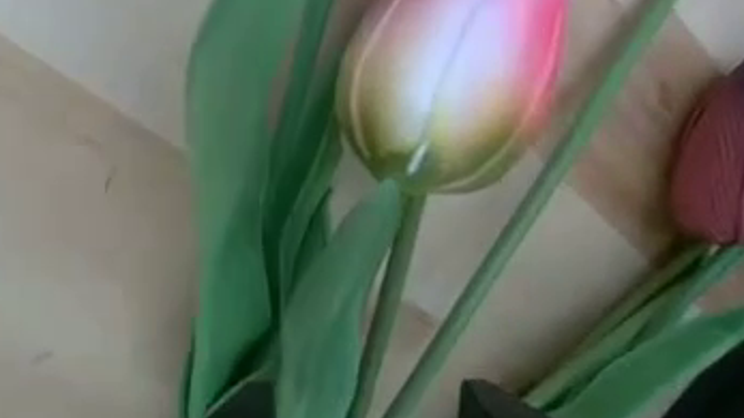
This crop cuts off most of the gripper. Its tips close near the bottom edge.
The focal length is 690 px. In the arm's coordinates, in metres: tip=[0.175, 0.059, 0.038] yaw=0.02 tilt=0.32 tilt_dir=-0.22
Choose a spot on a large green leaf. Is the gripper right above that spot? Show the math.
Large green leaf: pixel (324, 316)
Where the gripper would land: (316, 341)
Error right in the picture ≈ 0.002 m
Error up in the picture ≈ 0.005 m
Picture right, in the arm's axes = (cos(yaw), sin(yaw)) = (cos(0.02), sin(0.02)) = (1.000, 0.020)
Picture up, in the arm's axes = (-sin(yaw), cos(yaw)) = (-0.020, 1.000)
Move = error right * picture right + error up * picture up = 0.002 * (1.000, 0.020) + 0.005 * (-0.020, 1.000) = (0.002, 0.005) m
Goal = tip + move = (0.175, 0.059) + (0.002, 0.005) = (0.177, 0.064) m
Distance to move = sqrt(0.002^2 + 0.005^2) = 0.005 m
Lined up (within 0.02 m)? 0.005 < 0.02, so yes
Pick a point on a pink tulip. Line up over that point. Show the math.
Pink tulip: pixel (453, 54)
Where the gripper would land: (316, 341)
Error right in the picture ≈ 0.018 m
Error up in the picture ≈ 0.052 m
Picture right, in the arm's axes = (cos(yaw), sin(yaw)) = (cos(0.02), sin(0.02)) = (1.000, 0.020)
Picture up, in the arm's axes = (-sin(yaw), cos(yaw)) = (-0.020, 1.000)
Move = error right * picture right + error up * picture up = 0.018 * (1.000, 0.020) + 0.052 * (-0.020, 1.000) = (0.017, 0.052) m
Goal = tip + move = (0.175, 0.059) + (0.017, 0.052) = (0.192, 0.111) m
Distance to move = sqrt(0.017^2 + 0.052^2) = 0.055 m
Lined up before moving (within 0.02 m)? 0.055 >= 0.02, so no
